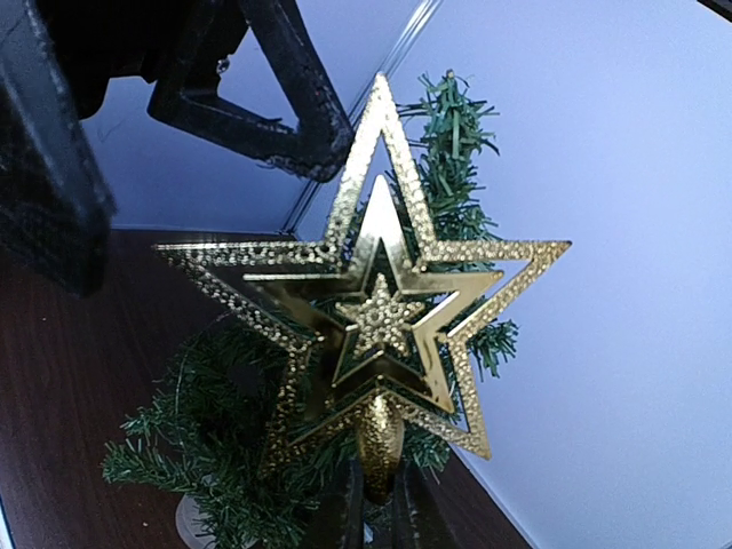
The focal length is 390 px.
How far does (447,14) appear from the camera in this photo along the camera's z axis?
2.322 feet

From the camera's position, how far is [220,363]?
0.219m

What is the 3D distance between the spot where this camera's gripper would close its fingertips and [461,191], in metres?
0.109

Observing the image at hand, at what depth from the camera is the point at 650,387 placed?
1.641ft

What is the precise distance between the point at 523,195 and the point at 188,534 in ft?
2.315

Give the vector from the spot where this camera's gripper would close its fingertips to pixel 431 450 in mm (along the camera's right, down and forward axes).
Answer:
(31, 41, 101)

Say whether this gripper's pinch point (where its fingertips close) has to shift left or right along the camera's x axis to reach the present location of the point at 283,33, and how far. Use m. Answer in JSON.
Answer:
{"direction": "left", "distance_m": 0.024}

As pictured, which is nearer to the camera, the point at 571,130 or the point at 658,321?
the point at 658,321

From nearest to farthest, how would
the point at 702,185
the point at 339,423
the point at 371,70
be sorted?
the point at 339,423 < the point at 702,185 < the point at 371,70

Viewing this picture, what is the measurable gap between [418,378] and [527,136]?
664 millimetres

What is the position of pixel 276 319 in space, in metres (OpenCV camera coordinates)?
(-0.021, 0.010, 0.083)

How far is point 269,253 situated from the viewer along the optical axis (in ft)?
0.258

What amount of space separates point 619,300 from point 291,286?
622 millimetres

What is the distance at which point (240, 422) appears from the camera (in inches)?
8.27

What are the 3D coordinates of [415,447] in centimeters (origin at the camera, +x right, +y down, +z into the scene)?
(2.3, 9.3, 19.1)

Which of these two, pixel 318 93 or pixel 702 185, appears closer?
pixel 318 93

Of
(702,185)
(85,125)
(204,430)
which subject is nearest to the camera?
(204,430)

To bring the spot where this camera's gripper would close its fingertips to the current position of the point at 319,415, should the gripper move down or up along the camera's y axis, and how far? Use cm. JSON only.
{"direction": "up", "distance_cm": 2.2}

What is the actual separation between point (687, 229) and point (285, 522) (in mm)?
643

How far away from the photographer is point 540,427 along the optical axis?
621mm

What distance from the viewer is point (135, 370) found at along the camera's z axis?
1.487ft

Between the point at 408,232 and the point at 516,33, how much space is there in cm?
75.5

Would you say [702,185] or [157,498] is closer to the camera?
[157,498]

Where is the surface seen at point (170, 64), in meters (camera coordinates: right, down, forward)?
(-0.063, -0.065, 0.099)

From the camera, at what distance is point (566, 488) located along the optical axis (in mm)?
579

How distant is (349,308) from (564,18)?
765 millimetres

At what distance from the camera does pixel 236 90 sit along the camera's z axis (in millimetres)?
640
